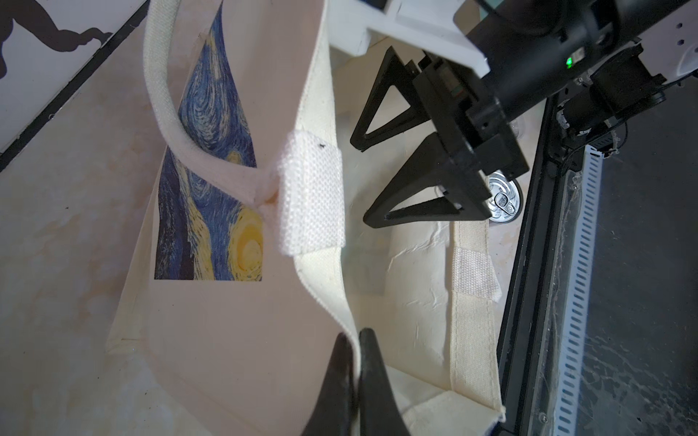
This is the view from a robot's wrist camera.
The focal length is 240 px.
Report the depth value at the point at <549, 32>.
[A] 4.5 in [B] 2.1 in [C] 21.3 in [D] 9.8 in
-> A
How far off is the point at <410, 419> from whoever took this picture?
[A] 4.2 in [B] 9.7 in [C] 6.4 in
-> C
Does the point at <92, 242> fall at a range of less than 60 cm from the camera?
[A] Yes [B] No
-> A
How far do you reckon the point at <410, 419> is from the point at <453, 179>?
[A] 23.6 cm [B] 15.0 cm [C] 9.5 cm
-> B
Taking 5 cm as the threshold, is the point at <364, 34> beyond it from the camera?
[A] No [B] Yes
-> B
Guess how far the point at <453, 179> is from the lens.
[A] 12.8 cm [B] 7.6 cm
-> A
